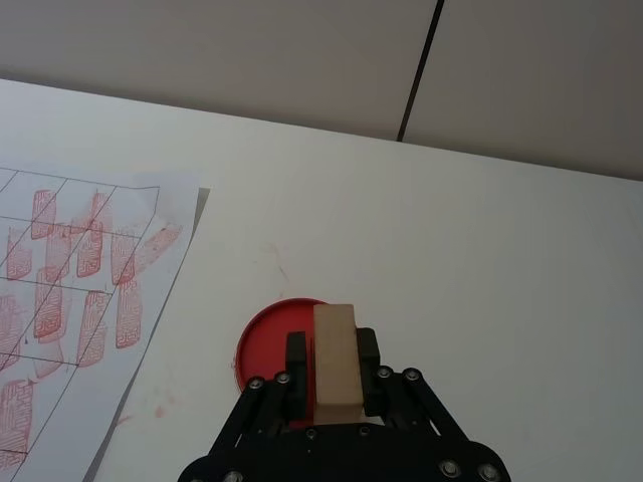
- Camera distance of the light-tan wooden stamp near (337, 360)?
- 0.152 m
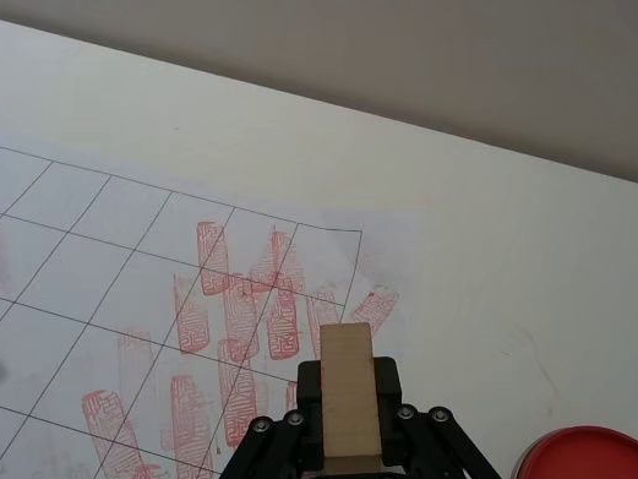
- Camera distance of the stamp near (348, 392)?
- 0.150 m
